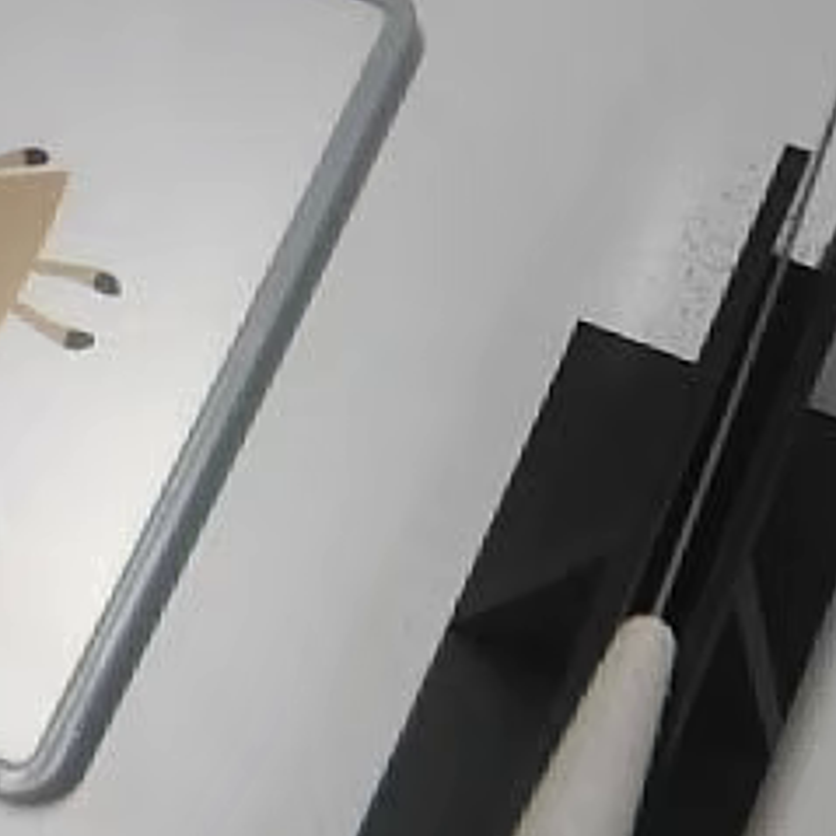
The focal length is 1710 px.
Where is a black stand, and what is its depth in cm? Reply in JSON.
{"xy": [743, 662], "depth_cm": 31.4}
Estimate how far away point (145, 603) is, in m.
0.39
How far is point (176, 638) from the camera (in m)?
0.40
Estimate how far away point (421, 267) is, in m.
0.42
